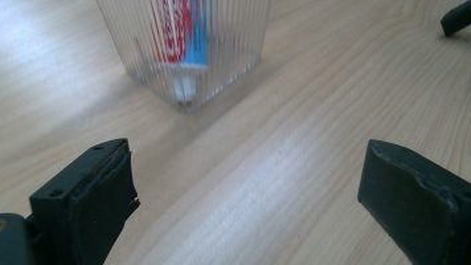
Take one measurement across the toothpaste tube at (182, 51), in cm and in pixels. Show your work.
Physical span ≈ 3.4 cm
Opposite edges: (158, 51), (207, 51)
Span in the image = 207 - 158 = 49 px
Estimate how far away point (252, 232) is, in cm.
17.5
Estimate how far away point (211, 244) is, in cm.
17.1
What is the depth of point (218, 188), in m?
0.191
